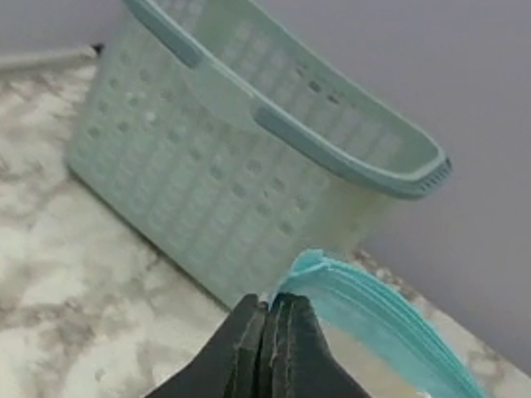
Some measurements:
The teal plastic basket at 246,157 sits 544 mm from the camera.
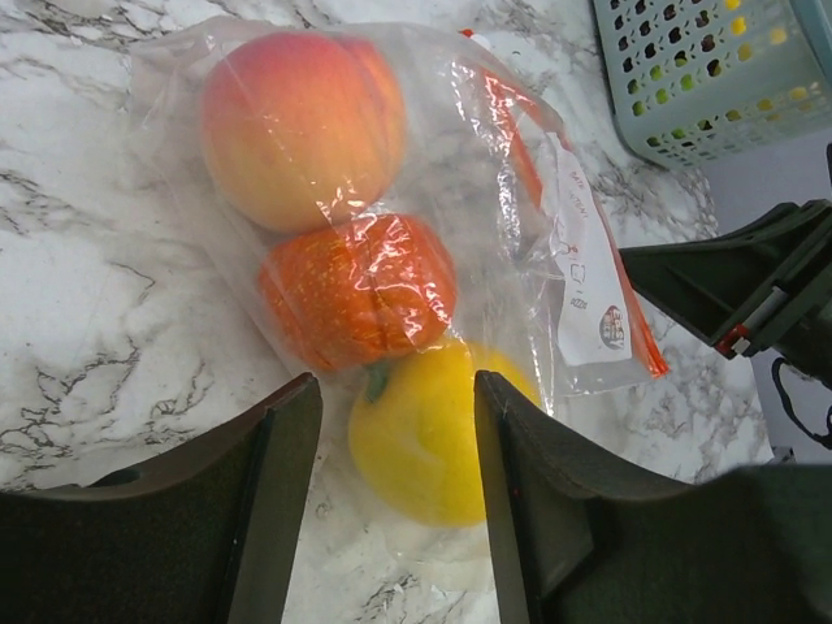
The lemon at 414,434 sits 184 mm from the camera.
